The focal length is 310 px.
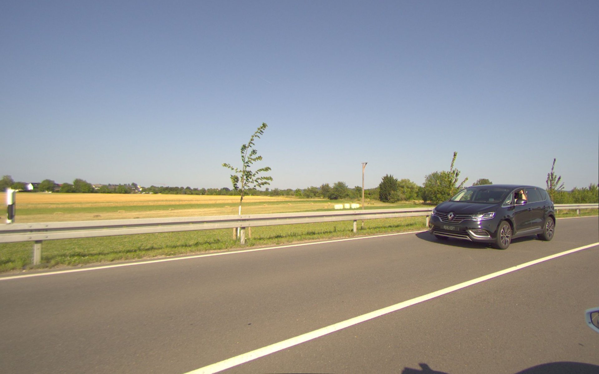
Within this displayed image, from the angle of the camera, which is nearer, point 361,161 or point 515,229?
point 515,229

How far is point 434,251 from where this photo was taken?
7154 millimetres

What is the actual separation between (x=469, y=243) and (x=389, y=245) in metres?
2.35

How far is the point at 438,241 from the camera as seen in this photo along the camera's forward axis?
27.7 ft

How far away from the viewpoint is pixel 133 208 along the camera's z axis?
57057 mm

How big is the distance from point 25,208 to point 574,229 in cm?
7091

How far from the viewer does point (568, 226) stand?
41.5 ft

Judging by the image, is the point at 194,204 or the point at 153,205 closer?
the point at 153,205

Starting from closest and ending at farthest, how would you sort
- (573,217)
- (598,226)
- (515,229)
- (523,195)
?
(515,229) → (523,195) → (598,226) → (573,217)

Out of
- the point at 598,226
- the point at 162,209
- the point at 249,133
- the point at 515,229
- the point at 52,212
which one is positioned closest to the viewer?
the point at 515,229

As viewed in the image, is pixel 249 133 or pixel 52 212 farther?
pixel 52 212

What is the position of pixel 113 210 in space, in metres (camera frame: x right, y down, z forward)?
(-31.57, 3.46, 51.36)

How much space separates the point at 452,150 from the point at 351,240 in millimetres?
15445

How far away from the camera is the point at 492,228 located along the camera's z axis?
322 inches

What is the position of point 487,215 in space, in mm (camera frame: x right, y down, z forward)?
(4996, 670, 8282)

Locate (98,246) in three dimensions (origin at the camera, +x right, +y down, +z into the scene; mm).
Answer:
(-13085, 3524, 19786)

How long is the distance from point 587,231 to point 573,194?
7894 cm

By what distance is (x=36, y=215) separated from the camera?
136 feet

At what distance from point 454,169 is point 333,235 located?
14.3 meters

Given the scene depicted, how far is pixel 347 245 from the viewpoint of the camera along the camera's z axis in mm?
7620

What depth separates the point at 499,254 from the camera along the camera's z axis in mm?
7017

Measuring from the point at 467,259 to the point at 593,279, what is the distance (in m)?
1.94

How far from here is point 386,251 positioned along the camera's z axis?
7128 mm
